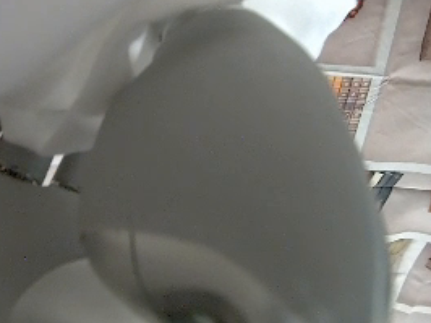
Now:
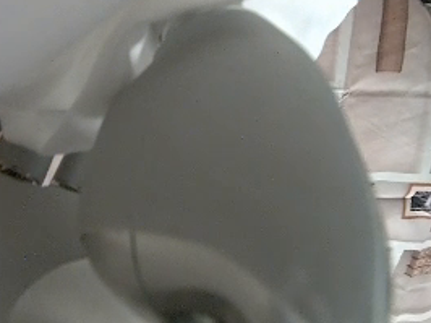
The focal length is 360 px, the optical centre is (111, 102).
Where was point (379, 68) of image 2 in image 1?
[424, 57]
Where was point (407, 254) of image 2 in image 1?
[430, 246]
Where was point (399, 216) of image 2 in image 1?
[426, 209]
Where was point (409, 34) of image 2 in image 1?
out of view
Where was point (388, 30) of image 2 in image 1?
out of view
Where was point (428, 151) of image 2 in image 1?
out of view
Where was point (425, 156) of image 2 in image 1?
out of view
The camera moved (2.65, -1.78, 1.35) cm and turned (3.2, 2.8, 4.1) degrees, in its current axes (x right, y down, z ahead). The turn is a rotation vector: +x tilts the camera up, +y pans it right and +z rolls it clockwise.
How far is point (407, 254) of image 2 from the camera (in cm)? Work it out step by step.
Same point in image 1: (430, 246)
Lens distortion: small, but non-square pixels can throw off triangulation
Depth ≈ 72.7 cm
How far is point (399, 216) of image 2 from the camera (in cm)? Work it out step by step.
Same point in image 1: (426, 209)
Lens distortion: small, but non-square pixels can throw off triangulation
Depth ≈ 69.9 cm
